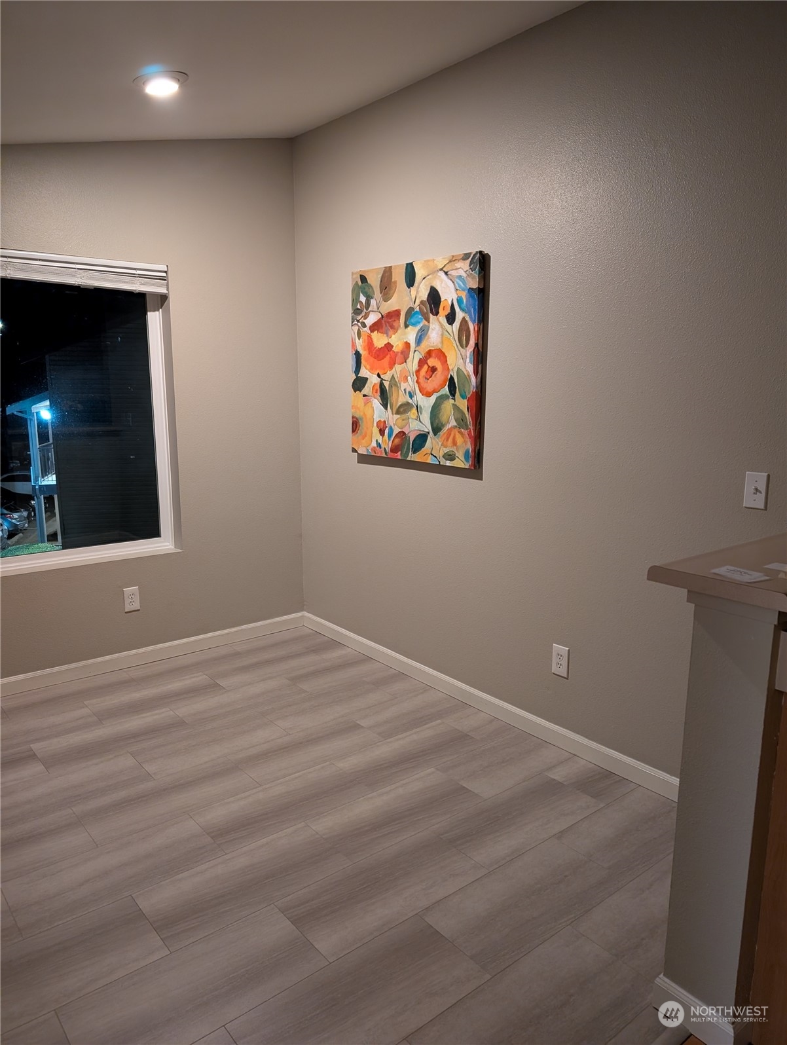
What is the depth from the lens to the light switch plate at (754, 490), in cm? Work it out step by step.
Edge pixels: (757, 472), (754, 509)
Actual span across the line of sight ~ 11.0 cm
Span in the image = sqrt((757 - 754)**2 + (509 - 472)**2) = 37 px
Focal length ~ 760 px
Depth = focal length * actual span / span in the image = 760 * 11.0 / 37 = 225.9 cm
